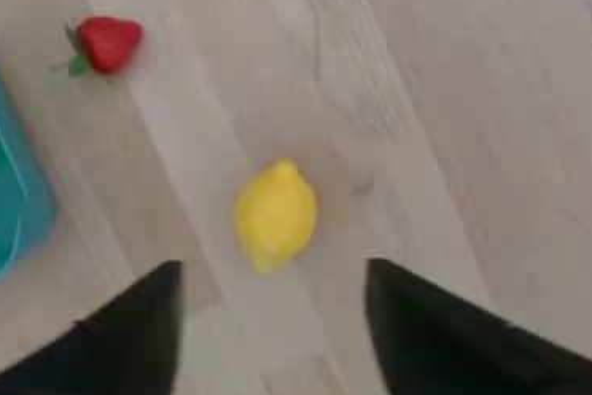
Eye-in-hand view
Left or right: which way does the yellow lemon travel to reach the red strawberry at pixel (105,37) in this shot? left
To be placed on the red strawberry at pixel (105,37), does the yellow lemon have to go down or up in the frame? up
